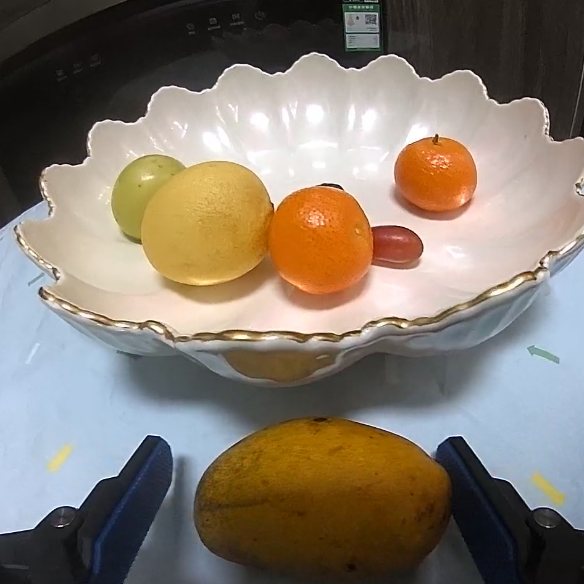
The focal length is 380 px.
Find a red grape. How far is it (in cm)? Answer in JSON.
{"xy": [397, 243], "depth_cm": 16.4}
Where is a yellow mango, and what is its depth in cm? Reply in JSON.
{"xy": [323, 496], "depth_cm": 8.8}
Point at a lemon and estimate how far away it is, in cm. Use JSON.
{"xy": [205, 221], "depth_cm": 13.9}
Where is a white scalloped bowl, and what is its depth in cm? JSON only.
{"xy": [492, 314], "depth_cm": 8.5}
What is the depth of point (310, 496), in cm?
8.9
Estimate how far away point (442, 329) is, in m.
0.086
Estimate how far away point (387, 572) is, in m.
0.083
